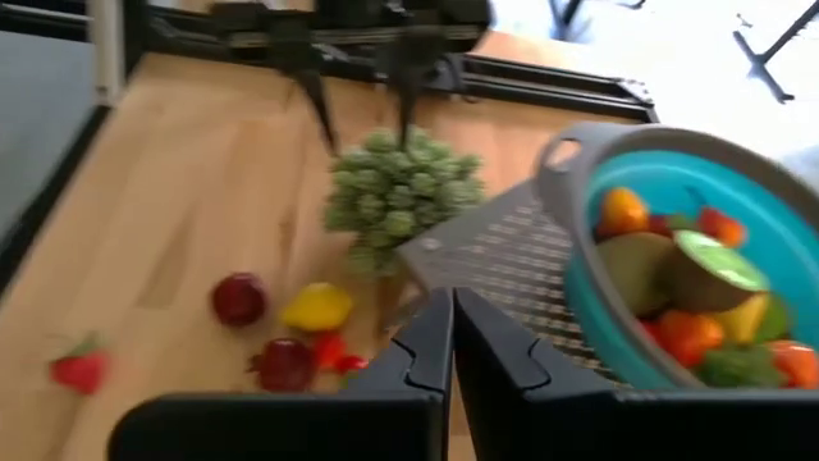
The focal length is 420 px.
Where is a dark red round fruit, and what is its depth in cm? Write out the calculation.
Pixel: (237, 295)
Edges: (230, 276), (247, 325)
Size in pixels = sqrt((247 - 230)^2 + (325 - 276)^2) = 52 px
Physical size ≈ 4.3 cm
Depth = focal length * physical size / size in pixels = 420 * 4.3 / 52 = 34.7 cm
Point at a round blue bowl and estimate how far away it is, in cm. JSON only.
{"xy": [663, 160], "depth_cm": 28.7}
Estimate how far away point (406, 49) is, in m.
0.266
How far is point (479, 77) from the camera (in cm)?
60.8
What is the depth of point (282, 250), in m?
0.414
